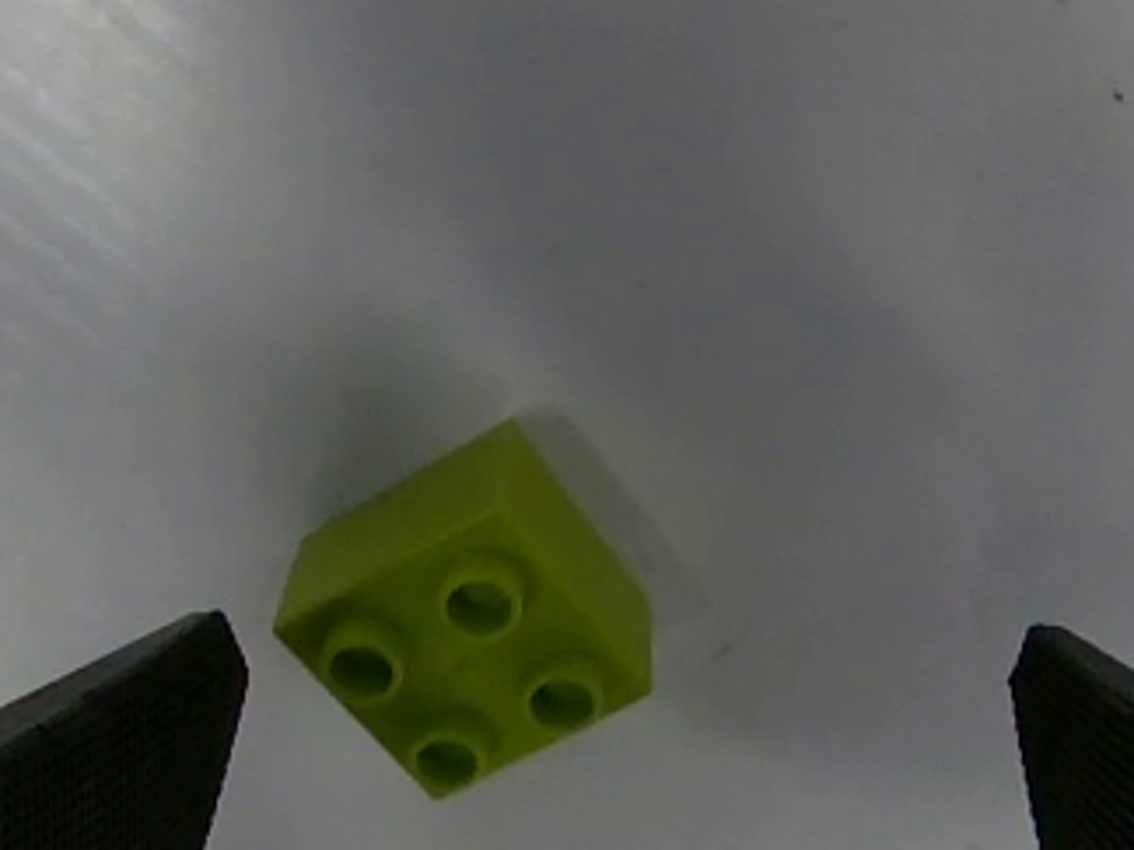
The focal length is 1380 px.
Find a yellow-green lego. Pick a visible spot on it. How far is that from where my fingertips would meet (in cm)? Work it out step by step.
Where the fingertips would meet: at (619, 644), depth ≈ 14.9 cm
Yellow-green lego: at (463, 610), depth ≈ 15.0 cm
Ahead = object depth − fingertip depth = 15.0 − 14.9 = 0.1 cm
Right of the fingertips ≈ -1.7 cm
Down from the fingertips ≈ -0.4 cm
Total distance = √(ahead² + right² + down²) = √(0.1² + (-1.7)² + (-0.4)²) = 1.7 cm
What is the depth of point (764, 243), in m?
0.15
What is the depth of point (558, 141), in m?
0.14
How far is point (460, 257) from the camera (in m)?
0.15
